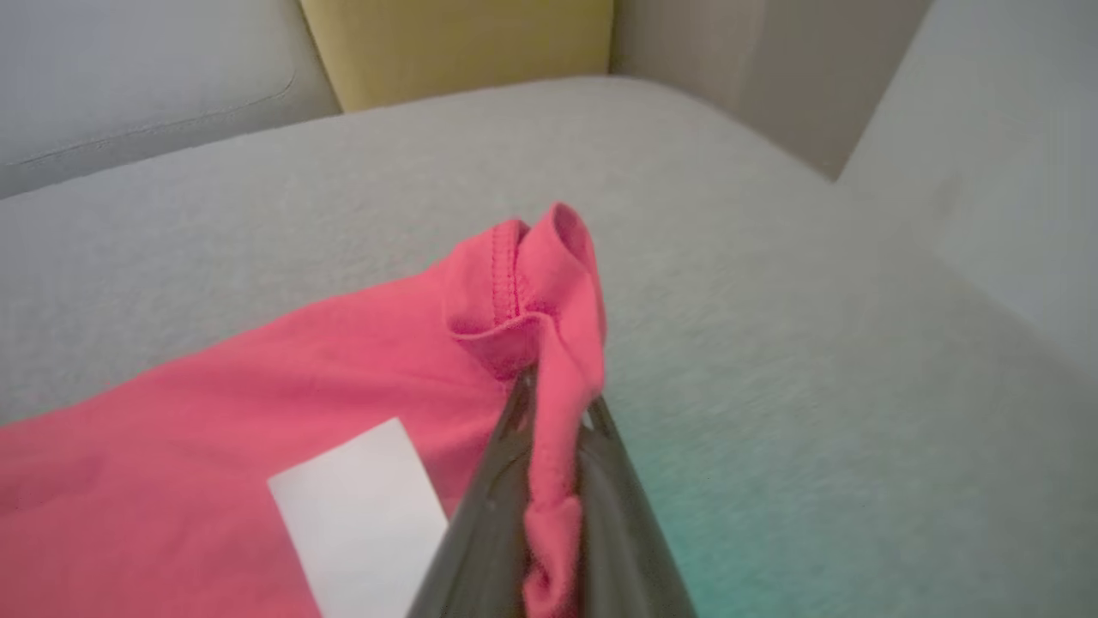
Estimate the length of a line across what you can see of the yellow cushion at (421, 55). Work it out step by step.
True span ~ 30.9 cm
Edges: (320, 55), (607, 55)
Apparent span = 607 - 320 = 287 px
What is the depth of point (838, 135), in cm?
49.3
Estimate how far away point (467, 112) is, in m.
0.310
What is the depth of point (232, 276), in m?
0.185
